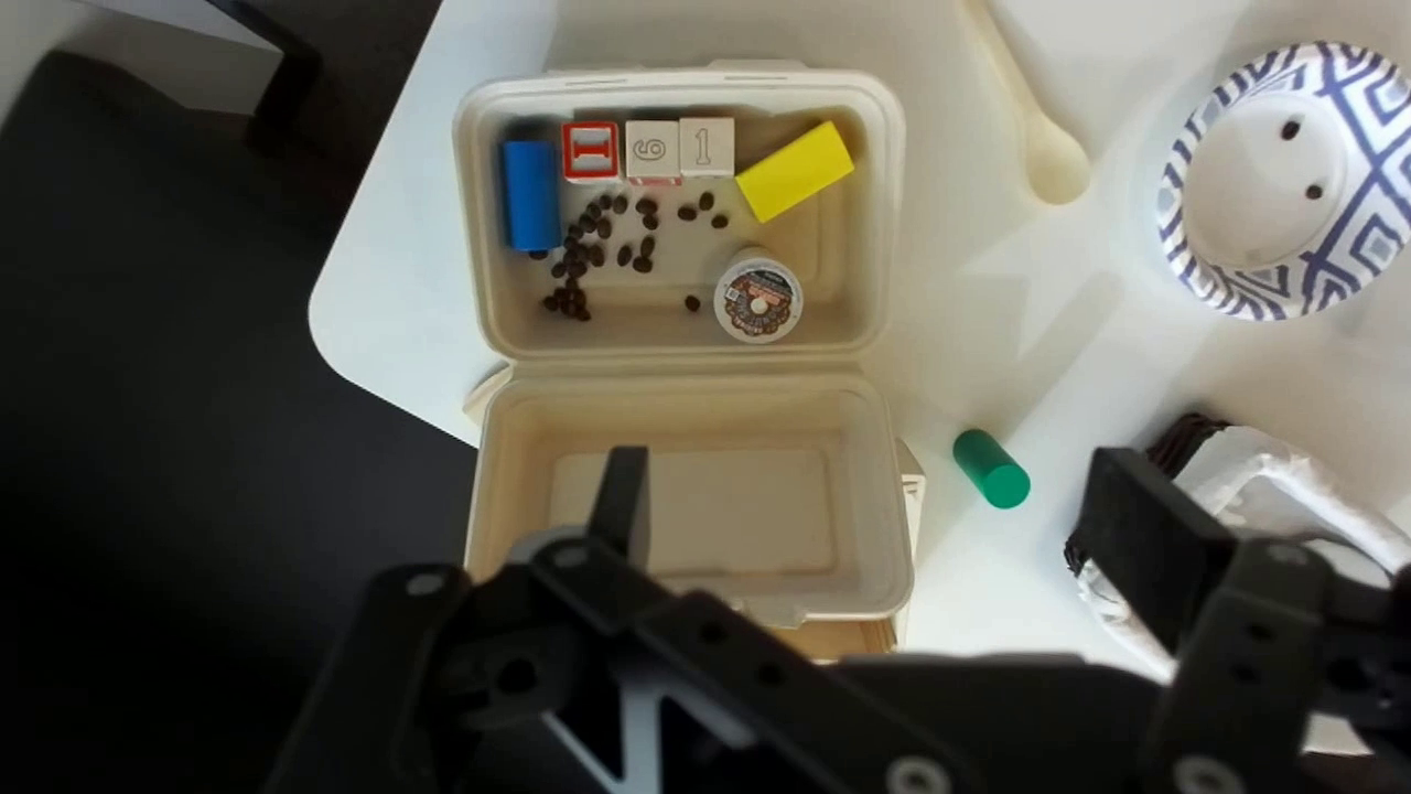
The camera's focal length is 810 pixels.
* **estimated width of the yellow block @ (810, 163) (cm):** 2.9
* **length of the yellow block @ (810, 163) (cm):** 6.1
